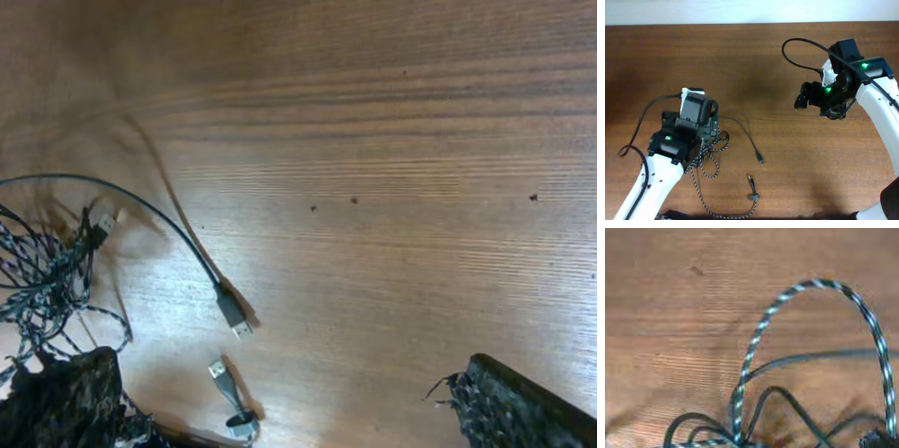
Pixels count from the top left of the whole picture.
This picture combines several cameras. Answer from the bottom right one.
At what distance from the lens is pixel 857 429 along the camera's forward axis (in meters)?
0.253

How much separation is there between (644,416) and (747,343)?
0.330 feet

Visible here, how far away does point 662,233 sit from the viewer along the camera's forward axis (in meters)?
0.294

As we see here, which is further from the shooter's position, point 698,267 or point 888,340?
point 698,267

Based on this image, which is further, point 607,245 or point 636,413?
point 607,245

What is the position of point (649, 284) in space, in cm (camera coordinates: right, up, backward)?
(-8.9, 4.6, -28.8)

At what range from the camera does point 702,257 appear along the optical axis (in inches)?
11.27

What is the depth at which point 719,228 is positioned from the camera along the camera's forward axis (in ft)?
0.948

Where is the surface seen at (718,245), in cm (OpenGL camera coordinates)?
(-2.9, 7.8, -28.6)

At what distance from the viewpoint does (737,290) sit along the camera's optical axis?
0.278 m

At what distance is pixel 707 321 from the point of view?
0.277 m

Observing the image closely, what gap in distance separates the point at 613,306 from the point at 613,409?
88mm

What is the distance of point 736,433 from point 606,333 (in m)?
0.138

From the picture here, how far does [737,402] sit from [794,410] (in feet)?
0.136

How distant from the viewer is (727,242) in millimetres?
286

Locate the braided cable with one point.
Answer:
[821, 284]

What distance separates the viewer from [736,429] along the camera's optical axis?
26.1 cm

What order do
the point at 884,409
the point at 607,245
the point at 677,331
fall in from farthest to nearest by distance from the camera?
the point at 607,245 > the point at 677,331 > the point at 884,409
